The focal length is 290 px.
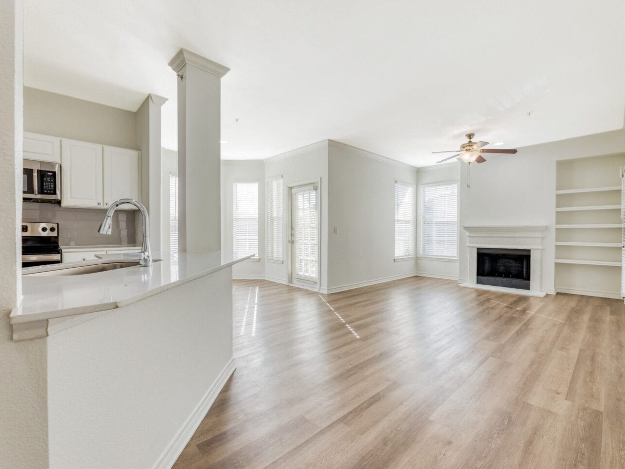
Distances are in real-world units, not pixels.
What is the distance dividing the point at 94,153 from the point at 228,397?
10.8 feet

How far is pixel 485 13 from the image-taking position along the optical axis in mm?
2149

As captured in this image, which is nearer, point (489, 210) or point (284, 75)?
point (284, 75)

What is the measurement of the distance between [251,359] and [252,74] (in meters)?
2.80

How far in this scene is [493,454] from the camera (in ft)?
5.01

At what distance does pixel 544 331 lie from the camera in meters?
3.32

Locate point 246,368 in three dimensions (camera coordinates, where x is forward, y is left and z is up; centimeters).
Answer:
(251, 56, -114)

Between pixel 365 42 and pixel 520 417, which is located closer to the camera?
pixel 520 417

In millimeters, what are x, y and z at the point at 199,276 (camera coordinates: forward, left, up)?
(1489, 567, -210)

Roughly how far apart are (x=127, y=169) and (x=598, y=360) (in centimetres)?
546

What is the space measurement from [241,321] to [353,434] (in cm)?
240

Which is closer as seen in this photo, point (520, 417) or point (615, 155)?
point (520, 417)

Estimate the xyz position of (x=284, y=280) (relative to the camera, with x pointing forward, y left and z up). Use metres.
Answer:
(6.28, 0.58, -0.98)

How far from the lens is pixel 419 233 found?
741 cm

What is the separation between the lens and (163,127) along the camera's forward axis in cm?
466

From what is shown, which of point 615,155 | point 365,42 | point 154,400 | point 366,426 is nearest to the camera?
point 154,400

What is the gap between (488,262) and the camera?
19.5ft

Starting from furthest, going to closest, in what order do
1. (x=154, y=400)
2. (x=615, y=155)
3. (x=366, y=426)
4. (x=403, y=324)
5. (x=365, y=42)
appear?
1. (x=615, y=155)
2. (x=403, y=324)
3. (x=365, y=42)
4. (x=366, y=426)
5. (x=154, y=400)

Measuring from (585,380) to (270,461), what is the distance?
2.49m

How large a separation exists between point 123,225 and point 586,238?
744 centimetres

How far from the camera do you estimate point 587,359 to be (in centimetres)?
262

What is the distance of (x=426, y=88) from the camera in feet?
10.7

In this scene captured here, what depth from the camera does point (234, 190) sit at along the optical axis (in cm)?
695
